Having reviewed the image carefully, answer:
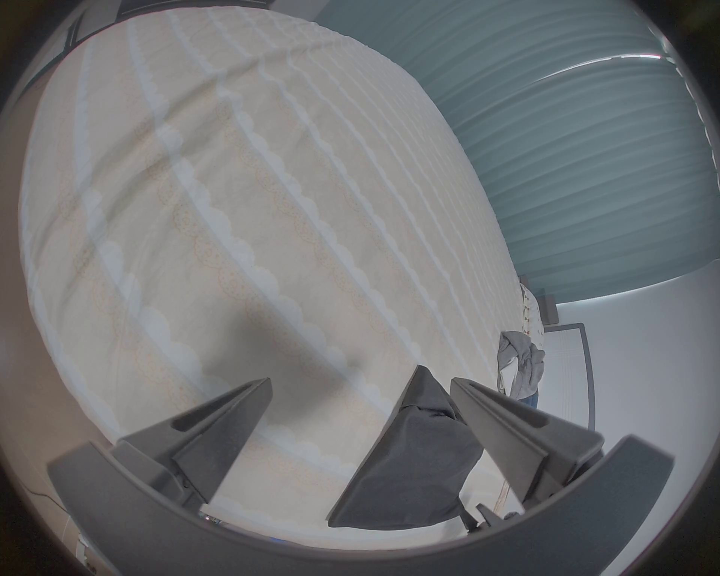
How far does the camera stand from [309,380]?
144mm

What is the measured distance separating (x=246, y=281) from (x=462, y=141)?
1609 mm

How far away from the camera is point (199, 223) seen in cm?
11.1

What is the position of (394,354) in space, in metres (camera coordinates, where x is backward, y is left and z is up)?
(-0.210, -0.040, -0.075)

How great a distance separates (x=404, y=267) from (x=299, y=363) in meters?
0.172

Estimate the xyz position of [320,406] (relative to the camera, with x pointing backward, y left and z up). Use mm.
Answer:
(-145, 31, -98)

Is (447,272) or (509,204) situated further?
(509,204)

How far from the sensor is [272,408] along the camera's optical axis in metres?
0.121

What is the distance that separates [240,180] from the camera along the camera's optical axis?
0.440 ft

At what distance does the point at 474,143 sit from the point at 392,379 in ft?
5.176

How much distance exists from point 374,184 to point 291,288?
0.604ft

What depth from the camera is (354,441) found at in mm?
156

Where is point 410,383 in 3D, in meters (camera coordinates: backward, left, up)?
(-0.217, -0.063, -0.115)

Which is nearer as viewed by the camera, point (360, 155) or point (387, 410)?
point (387, 410)

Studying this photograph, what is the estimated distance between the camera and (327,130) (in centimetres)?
20.6

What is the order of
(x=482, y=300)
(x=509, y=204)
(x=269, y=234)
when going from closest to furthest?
1. (x=269, y=234)
2. (x=482, y=300)
3. (x=509, y=204)

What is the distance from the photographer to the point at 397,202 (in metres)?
0.269

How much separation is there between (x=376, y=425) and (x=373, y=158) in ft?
1.123

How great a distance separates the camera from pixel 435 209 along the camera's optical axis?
1.163ft

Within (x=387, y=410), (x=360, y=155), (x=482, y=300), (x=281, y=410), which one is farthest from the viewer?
(x=482, y=300)

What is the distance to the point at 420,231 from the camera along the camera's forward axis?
11.53 inches

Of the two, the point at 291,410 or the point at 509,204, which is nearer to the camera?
the point at 291,410

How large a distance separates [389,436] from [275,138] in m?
0.328
